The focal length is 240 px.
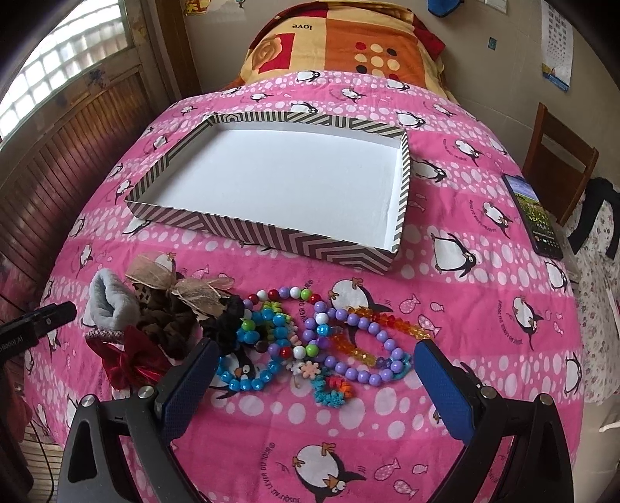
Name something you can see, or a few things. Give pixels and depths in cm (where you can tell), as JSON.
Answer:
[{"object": "multicoloured bead string", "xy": [287, 293]}, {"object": "purple bead bracelet", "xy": [362, 348]}, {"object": "brown scrunchie", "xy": [169, 323], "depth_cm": 16.0}, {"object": "beige bow", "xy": [182, 284], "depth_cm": 17.7}, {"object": "phone", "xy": [533, 215]}, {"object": "black scrunchie", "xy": [229, 321], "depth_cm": 14.3}]

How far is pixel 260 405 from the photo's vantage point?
15.6cm

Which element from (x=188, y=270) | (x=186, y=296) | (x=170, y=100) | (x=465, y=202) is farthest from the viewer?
(x=170, y=100)

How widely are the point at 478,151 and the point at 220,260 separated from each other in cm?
42.1

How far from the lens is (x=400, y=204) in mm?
213

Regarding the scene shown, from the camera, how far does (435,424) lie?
0.458 ft

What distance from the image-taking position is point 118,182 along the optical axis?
0.308 m

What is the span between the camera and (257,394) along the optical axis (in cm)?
16.0

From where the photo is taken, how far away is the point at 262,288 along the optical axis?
0.203 m

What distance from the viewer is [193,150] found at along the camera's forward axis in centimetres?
31.9

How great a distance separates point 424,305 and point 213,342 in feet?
0.550

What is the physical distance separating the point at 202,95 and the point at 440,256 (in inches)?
25.46

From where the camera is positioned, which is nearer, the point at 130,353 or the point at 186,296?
the point at 130,353

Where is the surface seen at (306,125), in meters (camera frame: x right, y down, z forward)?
(-0.008, -0.228, 0.314)

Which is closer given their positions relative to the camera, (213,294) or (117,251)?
(213,294)

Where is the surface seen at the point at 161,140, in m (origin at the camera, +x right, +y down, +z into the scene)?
(-0.313, -0.279, 0.363)

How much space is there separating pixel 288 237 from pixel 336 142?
0.672 feet

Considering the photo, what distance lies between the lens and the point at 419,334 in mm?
171
